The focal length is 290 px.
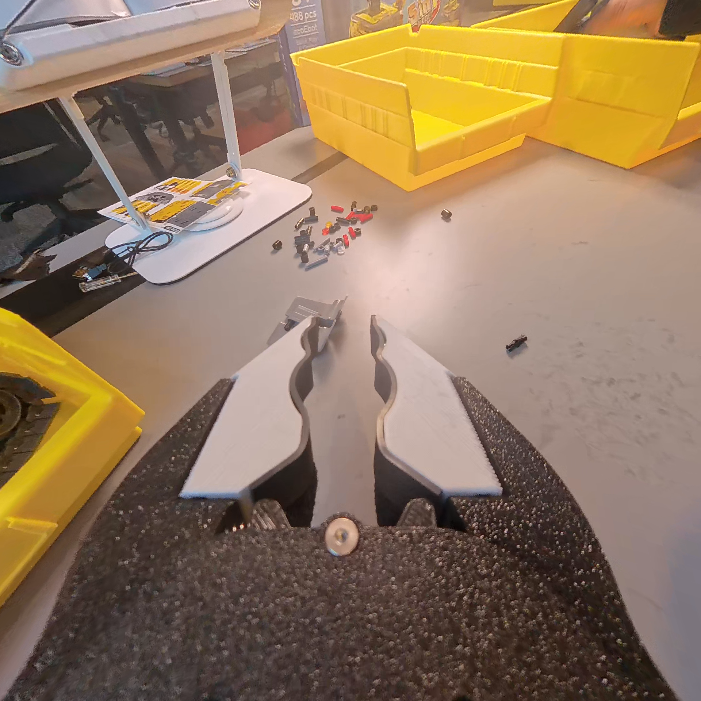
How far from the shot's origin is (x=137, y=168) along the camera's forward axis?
7.998 feet

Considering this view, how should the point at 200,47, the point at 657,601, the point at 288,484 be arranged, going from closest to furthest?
the point at 288,484 → the point at 657,601 → the point at 200,47

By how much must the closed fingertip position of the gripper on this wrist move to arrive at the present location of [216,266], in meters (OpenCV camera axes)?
(-0.141, -0.073, 0.155)

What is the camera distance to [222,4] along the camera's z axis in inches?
9.41

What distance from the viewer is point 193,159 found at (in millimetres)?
1584

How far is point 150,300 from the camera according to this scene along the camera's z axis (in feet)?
0.941

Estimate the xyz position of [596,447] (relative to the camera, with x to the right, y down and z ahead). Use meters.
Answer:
(0.138, 0.054, 0.165)

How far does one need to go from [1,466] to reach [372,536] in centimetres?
26.4

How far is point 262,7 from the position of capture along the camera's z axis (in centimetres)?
27.5

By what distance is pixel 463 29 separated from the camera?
0.400m

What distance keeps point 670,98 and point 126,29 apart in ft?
1.512

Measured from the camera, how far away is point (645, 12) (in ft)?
1.076

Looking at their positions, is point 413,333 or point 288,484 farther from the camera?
point 413,333

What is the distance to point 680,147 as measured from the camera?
1.146 feet

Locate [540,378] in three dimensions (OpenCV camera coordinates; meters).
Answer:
(0.125, 0.018, 0.194)

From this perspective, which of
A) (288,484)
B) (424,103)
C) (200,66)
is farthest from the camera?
(200,66)

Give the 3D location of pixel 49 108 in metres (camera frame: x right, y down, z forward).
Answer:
(-1.495, -1.199, 1.460)

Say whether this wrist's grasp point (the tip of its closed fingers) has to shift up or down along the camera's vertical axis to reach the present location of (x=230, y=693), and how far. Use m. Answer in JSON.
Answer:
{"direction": "down", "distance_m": 0.057}

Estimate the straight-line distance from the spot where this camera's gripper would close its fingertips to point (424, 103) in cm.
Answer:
54.6

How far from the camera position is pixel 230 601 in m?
0.044

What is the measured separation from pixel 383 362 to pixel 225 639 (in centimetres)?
7.8

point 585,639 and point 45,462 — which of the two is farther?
point 45,462

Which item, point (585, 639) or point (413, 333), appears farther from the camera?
point (413, 333)

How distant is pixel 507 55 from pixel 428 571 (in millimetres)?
550

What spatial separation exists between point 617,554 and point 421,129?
1.808ft

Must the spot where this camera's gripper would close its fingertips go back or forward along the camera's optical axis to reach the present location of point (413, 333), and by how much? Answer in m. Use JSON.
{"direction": "forward", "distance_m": 0.075}

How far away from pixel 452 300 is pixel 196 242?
11.23 inches
